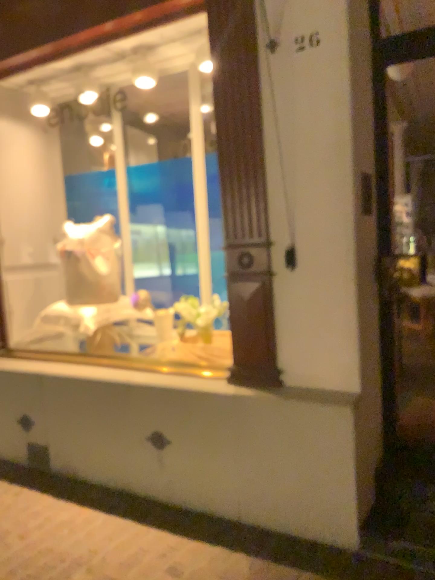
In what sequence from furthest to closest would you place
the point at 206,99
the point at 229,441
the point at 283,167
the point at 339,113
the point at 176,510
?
the point at 206,99 > the point at 176,510 > the point at 229,441 > the point at 283,167 > the point at 339,113

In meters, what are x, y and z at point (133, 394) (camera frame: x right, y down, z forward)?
(-0.47, 0.63, 2.82)

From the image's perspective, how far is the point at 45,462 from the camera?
10.7ft

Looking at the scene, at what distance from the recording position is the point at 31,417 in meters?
3.30

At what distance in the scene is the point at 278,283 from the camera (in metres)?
2.47

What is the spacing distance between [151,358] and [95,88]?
6.89ft

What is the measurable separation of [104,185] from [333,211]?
237cm

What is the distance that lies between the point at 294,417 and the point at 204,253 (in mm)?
1627

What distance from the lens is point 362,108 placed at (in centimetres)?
248

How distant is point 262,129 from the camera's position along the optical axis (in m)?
2.41

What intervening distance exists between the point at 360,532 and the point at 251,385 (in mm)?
843

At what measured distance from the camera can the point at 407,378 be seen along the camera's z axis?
4.02 m

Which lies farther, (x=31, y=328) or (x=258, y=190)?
(x=31, y=328)

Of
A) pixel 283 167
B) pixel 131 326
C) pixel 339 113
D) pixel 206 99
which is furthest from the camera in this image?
pixel 131 326

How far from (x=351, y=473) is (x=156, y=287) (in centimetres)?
217

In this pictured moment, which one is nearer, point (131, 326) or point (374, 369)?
point (374, 369)

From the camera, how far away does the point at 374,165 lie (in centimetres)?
255

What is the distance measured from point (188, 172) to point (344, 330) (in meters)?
1.88

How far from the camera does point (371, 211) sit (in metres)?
2.56

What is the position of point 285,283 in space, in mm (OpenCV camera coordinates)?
(343, -2, 2455)

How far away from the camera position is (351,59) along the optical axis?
2.36 m

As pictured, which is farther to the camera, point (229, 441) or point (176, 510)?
point (176, 510)

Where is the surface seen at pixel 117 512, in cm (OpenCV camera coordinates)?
(-55, 128, 276)
